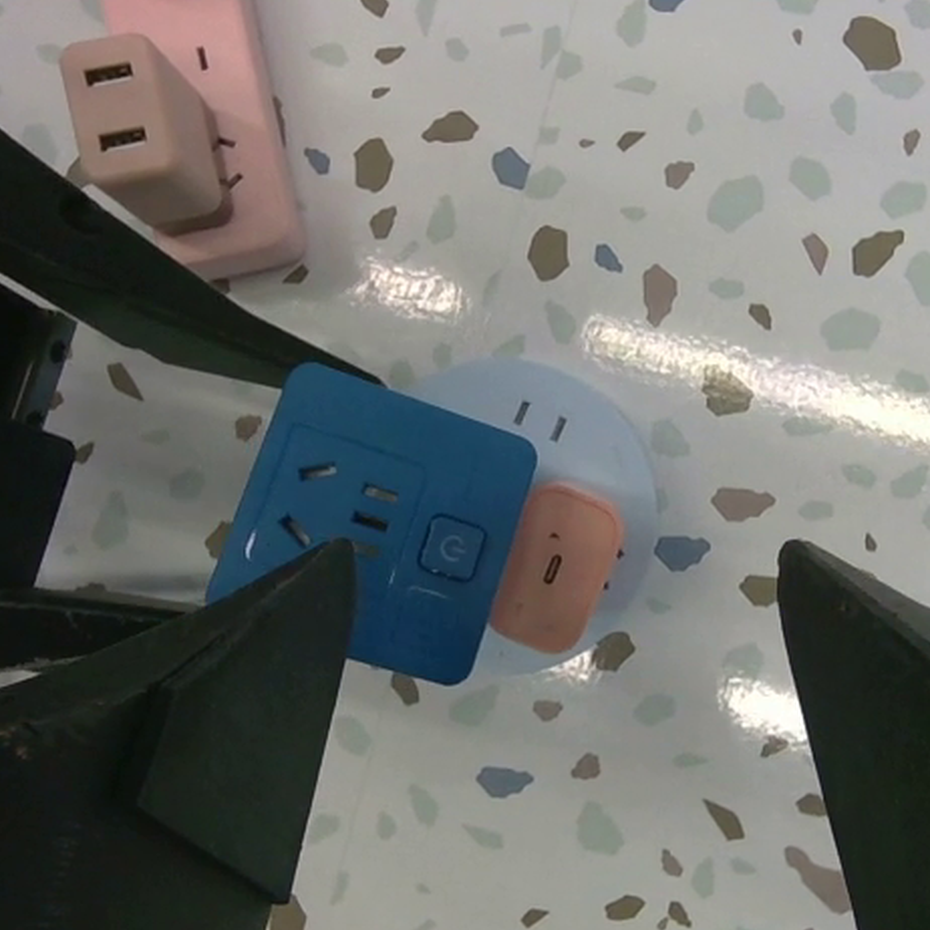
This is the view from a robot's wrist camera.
If the blue cube socket tows the pink power strip behind it, which way is the pair heading in the image, left or right?

right

In a photo editor, should I drag the pink power strip right or left to bring it horizontally closer to the blue cube socket?

right

With only the camera's flash lighting them and equally reflective surfaces, which should I tell someone will look brighter, the blue cube socket or the pink power strip?

the blue cube socket

Sliding a ruler held flat across the picture from its top edge downward, which of the blue cube socket or the pink power strip does the ruler reach first?

the pink power strip

Which is safer from a crop that removes the top part of the photo, the pink power strip or the blue cube socket?

the blue cube socket

